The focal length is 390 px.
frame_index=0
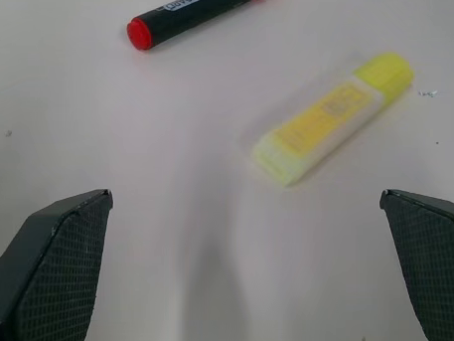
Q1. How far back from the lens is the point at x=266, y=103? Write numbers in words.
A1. Eight inches.

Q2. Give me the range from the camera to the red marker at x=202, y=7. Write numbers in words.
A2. Nine inches.

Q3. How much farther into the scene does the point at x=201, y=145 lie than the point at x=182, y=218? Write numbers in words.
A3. One inch.

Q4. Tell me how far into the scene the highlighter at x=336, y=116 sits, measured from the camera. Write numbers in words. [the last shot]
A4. Eight inches.

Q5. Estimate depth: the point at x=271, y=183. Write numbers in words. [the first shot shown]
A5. Seven inches.

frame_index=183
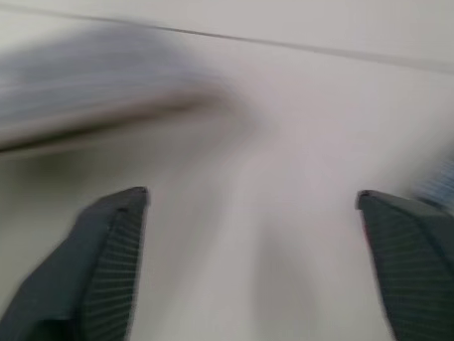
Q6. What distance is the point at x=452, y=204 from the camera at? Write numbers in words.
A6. Seven inches.

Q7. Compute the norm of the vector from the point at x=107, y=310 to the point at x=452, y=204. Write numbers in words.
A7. Six inches.

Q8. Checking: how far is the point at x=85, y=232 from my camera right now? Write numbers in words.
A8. Three inches.

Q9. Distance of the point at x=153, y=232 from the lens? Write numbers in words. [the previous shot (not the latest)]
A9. Six inches.

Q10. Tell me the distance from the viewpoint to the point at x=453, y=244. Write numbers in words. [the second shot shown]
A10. Three inches.

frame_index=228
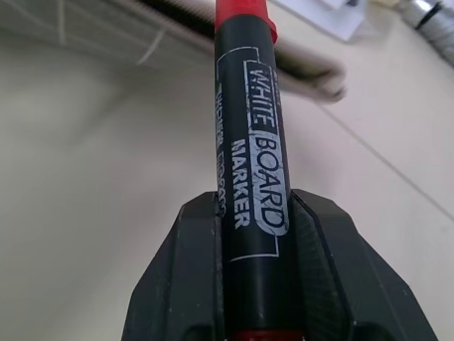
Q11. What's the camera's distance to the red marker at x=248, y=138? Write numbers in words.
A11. Four inches.

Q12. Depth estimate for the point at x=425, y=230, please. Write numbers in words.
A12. Eleven inches.

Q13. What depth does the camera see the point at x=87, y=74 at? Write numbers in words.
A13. Eight inches.

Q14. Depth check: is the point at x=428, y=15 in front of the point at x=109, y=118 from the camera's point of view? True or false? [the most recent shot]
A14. False.

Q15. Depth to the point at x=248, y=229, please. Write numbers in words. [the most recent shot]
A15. Three inches.

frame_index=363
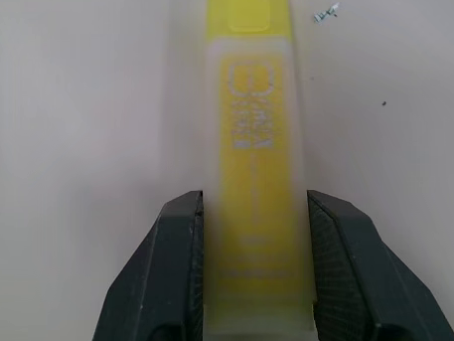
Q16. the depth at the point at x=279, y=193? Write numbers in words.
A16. Three inches.

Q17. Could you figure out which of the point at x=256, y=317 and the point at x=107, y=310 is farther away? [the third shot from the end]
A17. The point at x=256, y=317.

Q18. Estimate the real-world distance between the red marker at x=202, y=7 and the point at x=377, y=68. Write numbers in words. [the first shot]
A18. Four inches.

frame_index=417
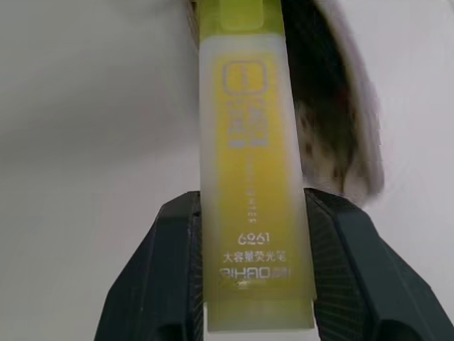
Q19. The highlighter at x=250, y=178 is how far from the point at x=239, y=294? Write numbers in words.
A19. One inch.

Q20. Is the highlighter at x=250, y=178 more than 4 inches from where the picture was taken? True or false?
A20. False.

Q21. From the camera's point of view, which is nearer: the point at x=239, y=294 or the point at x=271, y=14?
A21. The point at x=239, y=294.

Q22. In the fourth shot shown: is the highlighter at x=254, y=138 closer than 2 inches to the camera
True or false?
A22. False.

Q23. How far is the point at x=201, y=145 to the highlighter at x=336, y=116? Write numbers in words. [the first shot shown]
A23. Three inches.

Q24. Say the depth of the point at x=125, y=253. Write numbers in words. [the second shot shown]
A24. Three inches.

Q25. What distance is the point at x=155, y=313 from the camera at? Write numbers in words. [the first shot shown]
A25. Five inches.

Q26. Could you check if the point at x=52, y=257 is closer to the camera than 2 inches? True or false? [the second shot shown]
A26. False.

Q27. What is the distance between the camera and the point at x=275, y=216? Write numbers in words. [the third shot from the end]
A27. Three inches.

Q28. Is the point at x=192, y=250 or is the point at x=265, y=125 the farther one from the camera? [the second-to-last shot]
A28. The point at x=265, y=125.

